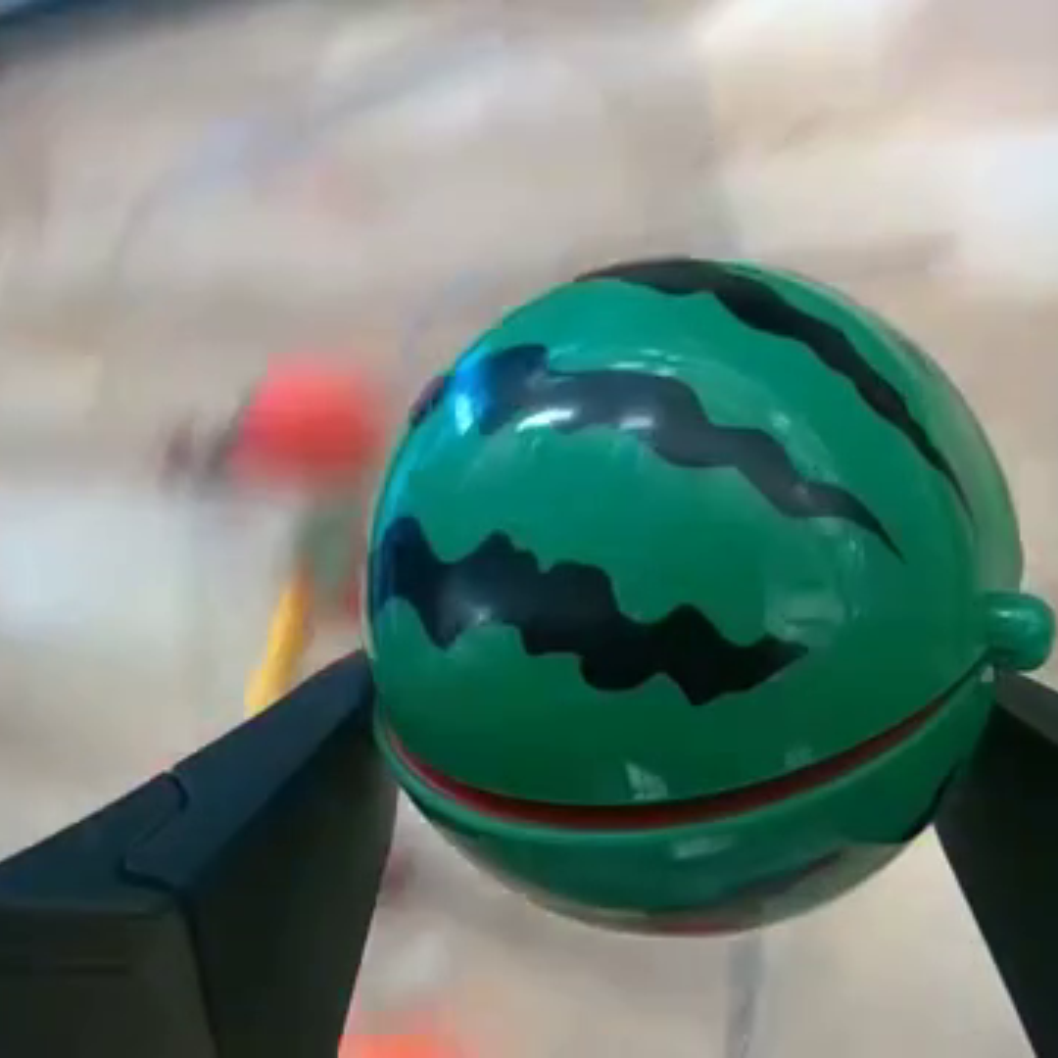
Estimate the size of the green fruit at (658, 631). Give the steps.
True size ~ 5.9 cm
Edges: (489, 869), (880, 321)
Size in the image = sqrt((880 - 489)**2 + (869 - 321)**2) = 673 px
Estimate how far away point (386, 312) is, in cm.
35.4
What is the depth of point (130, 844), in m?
0.062
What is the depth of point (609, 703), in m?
0.073
